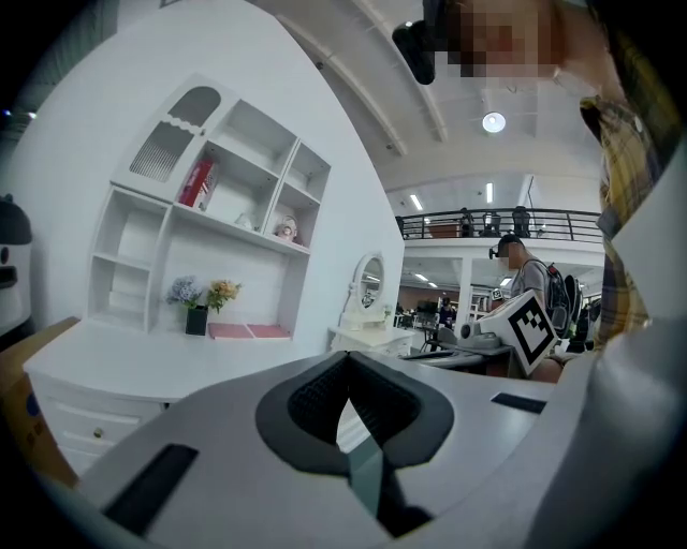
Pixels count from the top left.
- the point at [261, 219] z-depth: 71.6 cm.
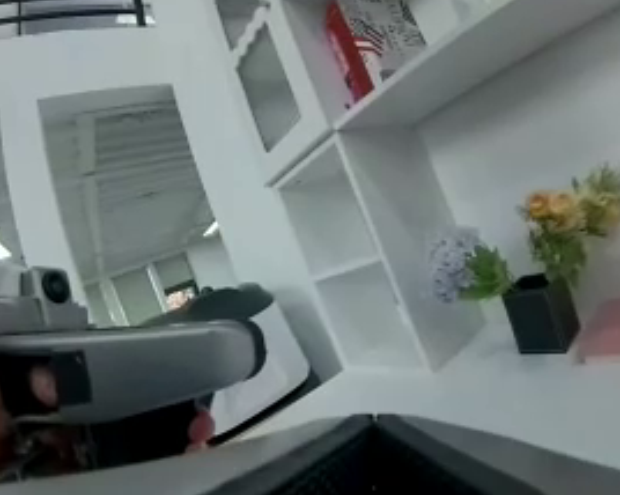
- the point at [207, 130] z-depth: 167.1 cm.
